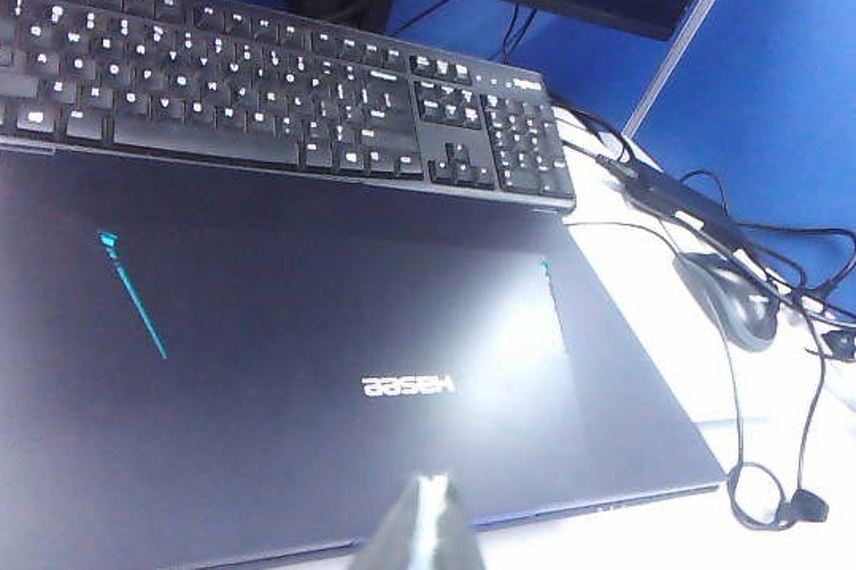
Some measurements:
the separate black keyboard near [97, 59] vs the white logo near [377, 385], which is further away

The separate black keyboard

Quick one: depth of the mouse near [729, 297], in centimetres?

Around 57 cm

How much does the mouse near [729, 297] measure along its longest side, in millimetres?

Around 102 mm

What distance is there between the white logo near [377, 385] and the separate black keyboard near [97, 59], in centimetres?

Around 27 cm

